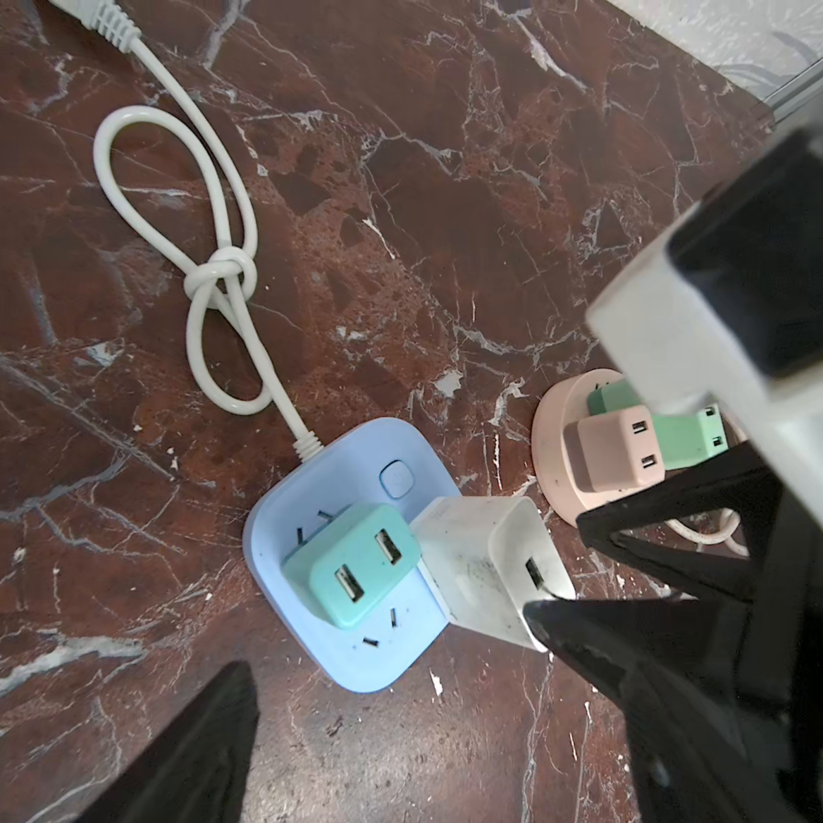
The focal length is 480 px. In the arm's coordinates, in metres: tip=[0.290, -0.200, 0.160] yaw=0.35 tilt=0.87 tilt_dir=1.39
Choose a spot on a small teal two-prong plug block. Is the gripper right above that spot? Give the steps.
Small teal two-prong plug block: pixel (346, 565)
Going straight down, the gripper lands at: (286, 623)
Error right in the picture ~ 0.007 m
Error up in the picture ~ 0.022 m
Picture right, in the arm's axes = (cos(yaw), sin(yaw)) = (cos(0.35), sin(0.35)) = (0.939, 0.343)
Picture up, in the arm's axes = (-sin(yaw), cos(yaw)) = (-0.343, 0.939)
Move = error right * picture right + error up * picture up = 0.007 * (0.939, 0.343) + 0.022 * (-0.343, 0.939) = (-0.001, 0.023) m
New position = tip + move = (0.290, -0.200) + (-0.001, 0.023) = (0.289, -0.177) m
Length of the move = sqrt((-0.001)**2 + 0.023**2) = 0.023 m
Lined up (within 0.02 m)? 0.023 >= 0.02, so no
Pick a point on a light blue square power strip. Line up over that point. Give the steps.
Light blue square power strip: pixel (379, 465)
Going straight down, the gripper lands at: (286, 623)
Error right in the picture ~ 0.037 m
Error up in the picture ~ 0.064 m
Picture right, in the arm's axes = (cos(yaw), sin(yaw)) = (cos(0.35), sin(0.35)) = (0.939, 0.343)
Picture up, in the arm's axes = (-sin(yaw), cos(yaw)) = (-0.343, 0.939)
Move = error right * picture right + error up * picture up = 0.037 * (0.939, 0.343) + 0.064 * (-0.343, 0.939) = (0.013, 0.073) m
New position = tip + move = (0.290, -0.200) + (0.013, 0.073) = (0.303, -0.127) m
Length of the move = sqrt(0.013**2 + 0.073**2) = 0.074 m
Lined up before moving (within 0.02 m)? 0.074 >= 0.02, so no
